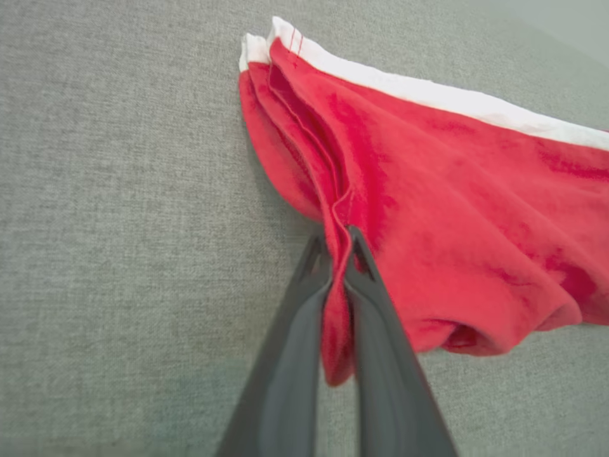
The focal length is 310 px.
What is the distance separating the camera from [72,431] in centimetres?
9.9

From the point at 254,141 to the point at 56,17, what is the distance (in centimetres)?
10.4

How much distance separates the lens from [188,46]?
152mm

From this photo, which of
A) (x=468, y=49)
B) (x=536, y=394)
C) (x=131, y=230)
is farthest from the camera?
(x=468, y=49)

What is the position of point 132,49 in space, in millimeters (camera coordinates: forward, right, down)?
(142, -79, -83)

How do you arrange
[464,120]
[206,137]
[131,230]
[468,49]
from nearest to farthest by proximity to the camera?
[131,230]
[206,137]
[464,120]
[468,49]

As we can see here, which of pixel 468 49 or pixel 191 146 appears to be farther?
pixel 468 49

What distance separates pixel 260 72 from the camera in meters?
0.15

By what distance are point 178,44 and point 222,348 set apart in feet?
0.47

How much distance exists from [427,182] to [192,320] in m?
0.11

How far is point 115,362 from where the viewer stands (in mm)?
107

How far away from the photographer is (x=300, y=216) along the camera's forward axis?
14.1 cm

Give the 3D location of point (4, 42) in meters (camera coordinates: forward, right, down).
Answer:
(0.125, -0.124, -0.076)

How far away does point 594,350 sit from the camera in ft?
0.60

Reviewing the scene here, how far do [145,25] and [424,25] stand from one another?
209 millimetres

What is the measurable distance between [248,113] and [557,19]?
909 millimetres

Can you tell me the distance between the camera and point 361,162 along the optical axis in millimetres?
141

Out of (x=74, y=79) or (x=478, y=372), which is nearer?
(x=74, y=79)

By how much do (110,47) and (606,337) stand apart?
33.6 cm

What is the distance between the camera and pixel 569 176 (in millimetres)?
201

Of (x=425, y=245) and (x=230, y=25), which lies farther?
(x=230, y=25)

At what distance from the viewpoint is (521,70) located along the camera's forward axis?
272 mm

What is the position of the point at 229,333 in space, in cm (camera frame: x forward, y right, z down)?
(12.0, -2.8, 4.0)
